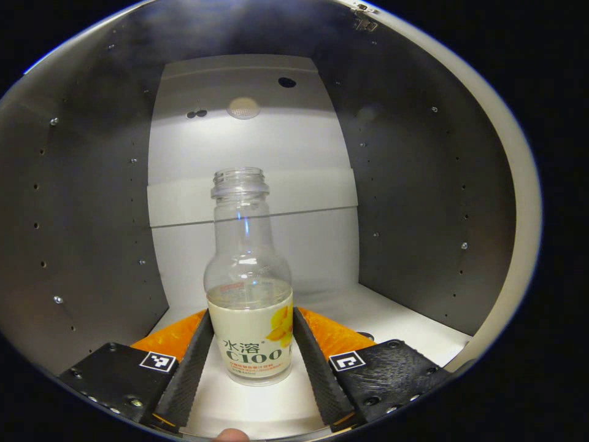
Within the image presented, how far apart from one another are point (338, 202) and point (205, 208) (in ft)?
0.674

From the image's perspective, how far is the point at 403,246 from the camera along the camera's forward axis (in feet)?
0.729

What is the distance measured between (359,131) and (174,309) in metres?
0.438

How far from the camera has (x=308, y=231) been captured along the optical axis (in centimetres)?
30.0

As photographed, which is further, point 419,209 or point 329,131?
point 329,131

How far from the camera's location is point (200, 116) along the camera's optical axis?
0.259 m

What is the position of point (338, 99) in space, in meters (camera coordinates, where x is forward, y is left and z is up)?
(0.295, -0.095, 0.253)

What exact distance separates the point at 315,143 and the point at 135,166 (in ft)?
0.933

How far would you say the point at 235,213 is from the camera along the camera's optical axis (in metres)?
0.115

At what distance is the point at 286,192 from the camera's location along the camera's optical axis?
0.288 metres

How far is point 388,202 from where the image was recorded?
9.63 inches

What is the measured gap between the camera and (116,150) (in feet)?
0.472

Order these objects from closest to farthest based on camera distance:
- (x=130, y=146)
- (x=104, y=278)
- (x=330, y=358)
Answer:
(x=330, y=358) < (x=104, y=278) < (x=130, y=146)

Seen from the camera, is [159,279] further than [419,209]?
Yes

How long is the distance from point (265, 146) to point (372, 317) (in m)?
0.316

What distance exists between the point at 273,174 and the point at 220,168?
8.0 centimetres

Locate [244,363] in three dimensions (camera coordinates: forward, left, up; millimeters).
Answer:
(103, 30, -117)

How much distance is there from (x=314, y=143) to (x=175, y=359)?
0.346 metres

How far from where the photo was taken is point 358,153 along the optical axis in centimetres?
29.1

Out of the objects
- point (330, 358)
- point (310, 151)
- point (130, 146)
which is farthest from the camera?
point (310, 151)

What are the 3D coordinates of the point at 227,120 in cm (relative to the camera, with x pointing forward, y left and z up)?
(27.1, 10.3, 19.1)

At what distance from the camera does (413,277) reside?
202mm

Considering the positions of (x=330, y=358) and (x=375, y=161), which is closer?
(x=330, y=358)
